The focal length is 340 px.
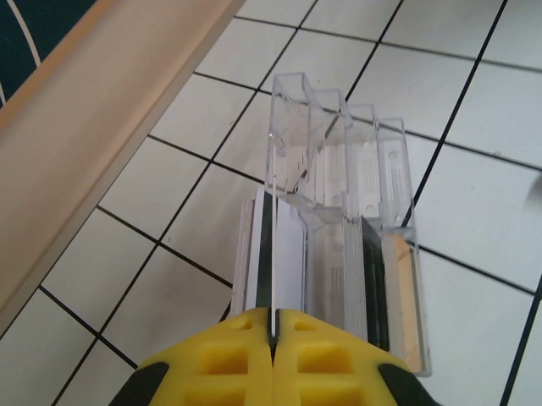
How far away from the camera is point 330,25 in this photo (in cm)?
39.0

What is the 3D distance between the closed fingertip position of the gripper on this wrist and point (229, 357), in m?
0.02

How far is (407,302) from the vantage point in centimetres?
21.7

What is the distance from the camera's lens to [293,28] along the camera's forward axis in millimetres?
408

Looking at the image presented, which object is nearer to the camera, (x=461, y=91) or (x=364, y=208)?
(x=364, y=208)

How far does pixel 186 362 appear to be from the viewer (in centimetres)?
6.5

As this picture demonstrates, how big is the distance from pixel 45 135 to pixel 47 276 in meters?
0.15

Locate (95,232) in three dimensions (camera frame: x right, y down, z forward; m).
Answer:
(-0.187, 0.029, 0.357)

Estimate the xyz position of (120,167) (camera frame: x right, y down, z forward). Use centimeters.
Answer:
(-17.2, -4.4, 38.7)

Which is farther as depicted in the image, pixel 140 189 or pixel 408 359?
pixel 140 189

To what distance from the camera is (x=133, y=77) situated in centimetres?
39.3

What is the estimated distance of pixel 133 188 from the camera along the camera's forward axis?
1.206 ft

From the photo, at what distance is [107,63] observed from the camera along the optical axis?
0.36 metres

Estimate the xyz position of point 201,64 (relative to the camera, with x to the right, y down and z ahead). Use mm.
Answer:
(-86, -177, 420)

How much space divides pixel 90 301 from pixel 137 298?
0.05 metres

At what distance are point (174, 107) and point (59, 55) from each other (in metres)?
0.12

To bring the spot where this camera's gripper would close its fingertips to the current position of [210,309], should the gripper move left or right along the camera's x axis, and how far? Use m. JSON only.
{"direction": "left", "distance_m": 0.053}

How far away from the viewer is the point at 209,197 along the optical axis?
0.34 meters

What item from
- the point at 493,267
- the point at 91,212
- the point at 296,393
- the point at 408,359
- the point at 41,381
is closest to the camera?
the point at 296,393

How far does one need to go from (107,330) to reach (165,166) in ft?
0.57

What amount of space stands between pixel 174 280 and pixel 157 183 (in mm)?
110

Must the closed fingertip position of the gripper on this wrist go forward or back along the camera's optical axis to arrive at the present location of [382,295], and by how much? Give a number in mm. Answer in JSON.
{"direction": "forward", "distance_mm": 113}

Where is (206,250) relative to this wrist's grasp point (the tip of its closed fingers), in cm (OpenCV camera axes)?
(-6.1, 0.9, 22.1)

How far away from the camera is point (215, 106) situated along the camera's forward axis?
1.263 feet

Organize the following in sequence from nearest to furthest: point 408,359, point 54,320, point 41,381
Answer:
point 408,359 < point 41,381 < point 54,320

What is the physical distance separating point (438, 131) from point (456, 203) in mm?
72

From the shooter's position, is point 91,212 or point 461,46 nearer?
point 461,46
